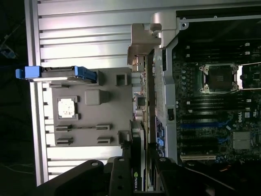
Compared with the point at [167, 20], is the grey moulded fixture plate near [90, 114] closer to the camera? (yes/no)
no
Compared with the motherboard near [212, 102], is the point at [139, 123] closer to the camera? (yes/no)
yes
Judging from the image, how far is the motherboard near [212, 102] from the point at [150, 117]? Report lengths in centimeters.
16.1
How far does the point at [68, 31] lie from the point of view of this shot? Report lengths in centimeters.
44.1
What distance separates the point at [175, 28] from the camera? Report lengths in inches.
10.2
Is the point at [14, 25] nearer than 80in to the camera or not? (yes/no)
yes
